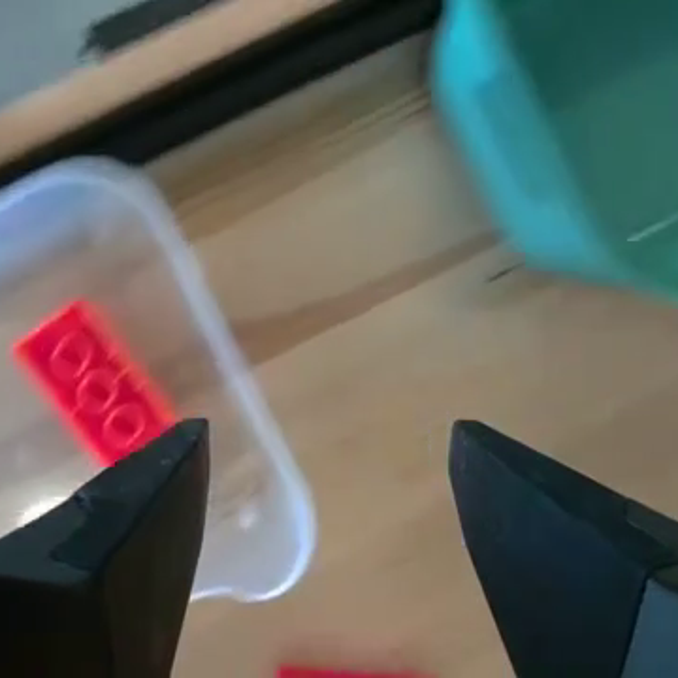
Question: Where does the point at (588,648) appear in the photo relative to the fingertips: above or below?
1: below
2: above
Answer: 1

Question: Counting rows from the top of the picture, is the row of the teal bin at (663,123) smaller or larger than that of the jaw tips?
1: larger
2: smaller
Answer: 2

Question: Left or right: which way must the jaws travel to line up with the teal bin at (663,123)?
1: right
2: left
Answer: 1

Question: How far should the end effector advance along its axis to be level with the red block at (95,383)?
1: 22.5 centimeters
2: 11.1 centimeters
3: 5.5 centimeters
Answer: 2

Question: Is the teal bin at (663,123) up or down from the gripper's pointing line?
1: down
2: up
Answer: 2

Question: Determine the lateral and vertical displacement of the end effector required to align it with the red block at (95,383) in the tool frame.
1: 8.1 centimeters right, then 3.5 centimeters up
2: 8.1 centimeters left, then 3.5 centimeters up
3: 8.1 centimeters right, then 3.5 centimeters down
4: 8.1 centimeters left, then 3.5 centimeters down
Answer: 4

